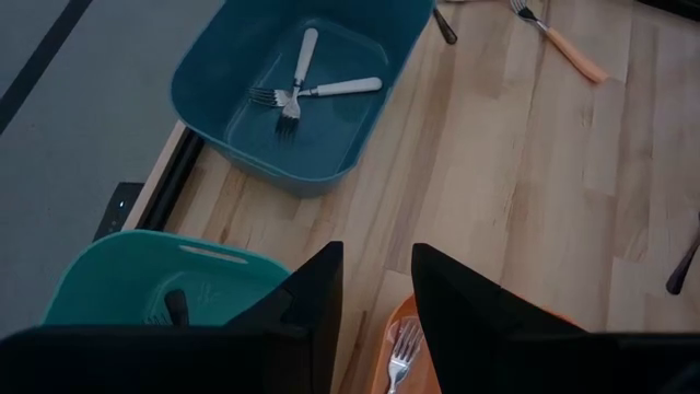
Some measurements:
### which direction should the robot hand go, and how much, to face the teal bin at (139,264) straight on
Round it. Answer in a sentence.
Correction is 20 cm to the left and 11 cm down.

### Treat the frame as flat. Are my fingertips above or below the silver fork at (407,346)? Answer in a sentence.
In the frame, the fingertips are above the silver fork at (407,346).

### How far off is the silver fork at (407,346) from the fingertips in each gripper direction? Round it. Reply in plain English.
5 cm to the right, 22 cm down and 21 cm forward, relative to the hand.

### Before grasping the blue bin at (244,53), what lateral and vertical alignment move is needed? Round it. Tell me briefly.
Roughly 14 cm to the left and 8 cm up.

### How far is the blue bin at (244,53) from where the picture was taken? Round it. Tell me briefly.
Approximately 42 cm.

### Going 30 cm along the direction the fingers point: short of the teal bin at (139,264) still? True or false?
False.

